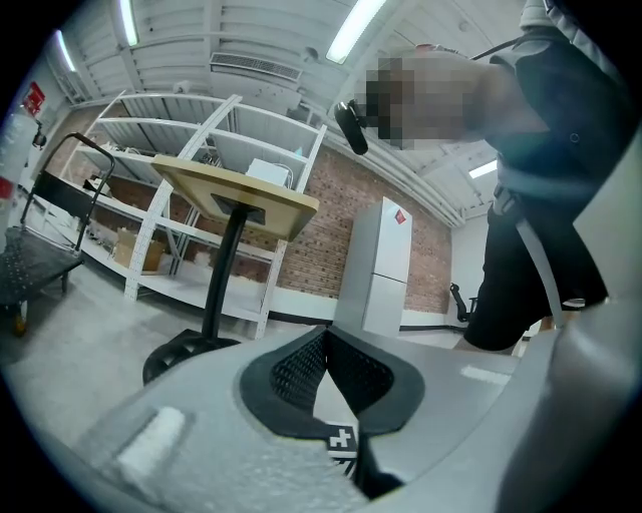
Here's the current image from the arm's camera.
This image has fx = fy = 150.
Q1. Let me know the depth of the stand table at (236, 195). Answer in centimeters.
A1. The distance between the lens and the stand table at (236, 195) is 47 cm.

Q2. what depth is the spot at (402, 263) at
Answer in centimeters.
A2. Looking through the camera, the spot at (402, 263) is about 152 cm away.

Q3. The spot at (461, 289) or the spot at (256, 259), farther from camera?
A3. For the spot at (461, 289) versus the spot at (256, 259), the deeper object is the spot at (461, 289).

